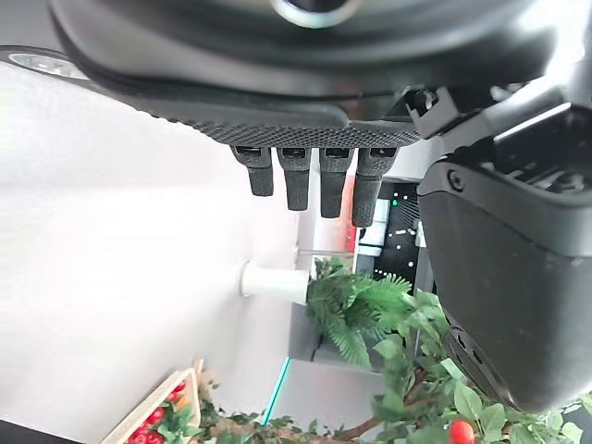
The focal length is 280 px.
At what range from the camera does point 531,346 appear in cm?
6.7

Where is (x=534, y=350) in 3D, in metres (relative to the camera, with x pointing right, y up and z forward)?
(0.053, -0.028, 0.067)

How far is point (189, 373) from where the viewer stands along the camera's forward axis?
118.8 centimetres

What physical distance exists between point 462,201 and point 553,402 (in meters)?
0.06

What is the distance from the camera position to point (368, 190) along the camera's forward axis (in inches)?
6.11

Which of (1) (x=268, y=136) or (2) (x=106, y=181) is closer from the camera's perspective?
(1) (x=268, y=136)

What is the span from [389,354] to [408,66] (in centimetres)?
135.0

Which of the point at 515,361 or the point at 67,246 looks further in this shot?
the point at 67,246

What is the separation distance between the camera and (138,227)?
927mm

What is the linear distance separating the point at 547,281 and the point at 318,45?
0.06 m

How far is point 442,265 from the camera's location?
0.273 feet

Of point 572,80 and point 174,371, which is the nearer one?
point 572,80

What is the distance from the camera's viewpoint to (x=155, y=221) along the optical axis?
3.283ft

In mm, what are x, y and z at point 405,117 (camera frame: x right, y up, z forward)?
(23, 27, 67)

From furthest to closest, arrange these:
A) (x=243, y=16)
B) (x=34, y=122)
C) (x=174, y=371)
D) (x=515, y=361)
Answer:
(x=174, y=371)
(x=34, y=122)
(x=515, y=361)
(x=243, y=16)

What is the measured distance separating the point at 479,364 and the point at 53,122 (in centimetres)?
90.8

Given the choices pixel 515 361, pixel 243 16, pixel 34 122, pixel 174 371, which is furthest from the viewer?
pixel 174 371

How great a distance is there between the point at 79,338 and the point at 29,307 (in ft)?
0.55

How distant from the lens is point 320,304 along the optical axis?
169.2 centimetres

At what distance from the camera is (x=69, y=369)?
0.76m

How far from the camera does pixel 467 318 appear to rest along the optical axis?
0.08 meters

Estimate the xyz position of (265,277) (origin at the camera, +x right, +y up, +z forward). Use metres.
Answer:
(-0.278, -0.295, 1.824)

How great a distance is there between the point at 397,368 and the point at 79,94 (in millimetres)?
1393
